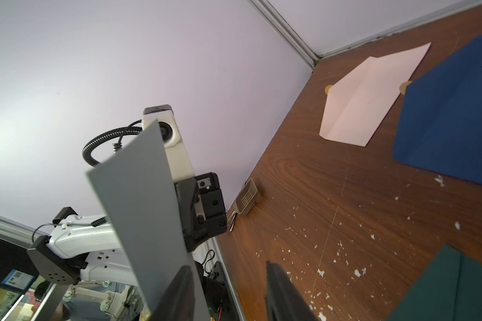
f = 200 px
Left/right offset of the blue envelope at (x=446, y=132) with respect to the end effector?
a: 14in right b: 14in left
a: 14in right
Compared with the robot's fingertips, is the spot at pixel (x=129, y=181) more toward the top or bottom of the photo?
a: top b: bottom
a: top
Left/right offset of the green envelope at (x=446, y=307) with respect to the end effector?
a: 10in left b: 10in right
b: 10in right
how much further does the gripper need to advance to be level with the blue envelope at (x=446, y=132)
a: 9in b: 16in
a: 9in
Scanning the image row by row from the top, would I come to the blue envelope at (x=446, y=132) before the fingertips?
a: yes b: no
a: yes
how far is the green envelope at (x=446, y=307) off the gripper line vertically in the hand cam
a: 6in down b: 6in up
a: 6in down
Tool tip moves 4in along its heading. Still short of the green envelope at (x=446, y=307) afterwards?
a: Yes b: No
b: No
